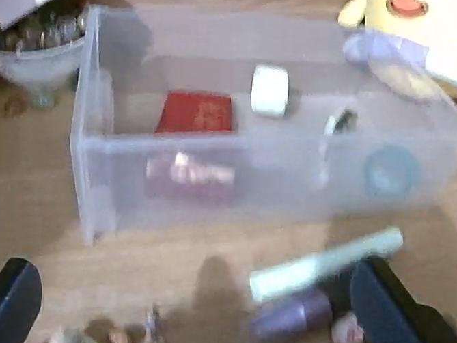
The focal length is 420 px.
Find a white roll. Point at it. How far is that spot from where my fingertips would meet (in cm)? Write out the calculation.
Where the fingertips would meet: pixel (195, 258), depth: about 13.1 cm
White roll: pixel (270, 91), depth: about 32.7 cm
Ahead = object depth - fingertip depth = 32.7 - 13.1 = 19.6 cm
Right of the fingertips: about 5.9 cm
Down from the fingertips: about -8.0 cm
Total distance = sqrt(ahead^2 + right^2 + down^2) = sqrt(19.6^2 + 5.9^2 + (-8.0)^2) = 22.0 cm
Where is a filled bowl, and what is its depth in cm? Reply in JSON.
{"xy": [33, 55], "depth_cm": 29.7}
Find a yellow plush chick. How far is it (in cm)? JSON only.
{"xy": [436, 21], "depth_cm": 32.9}
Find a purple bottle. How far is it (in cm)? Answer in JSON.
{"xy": [292, 315], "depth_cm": 19.4}
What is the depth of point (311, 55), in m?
0.363
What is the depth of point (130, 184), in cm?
21.4
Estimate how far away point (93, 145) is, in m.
0.191
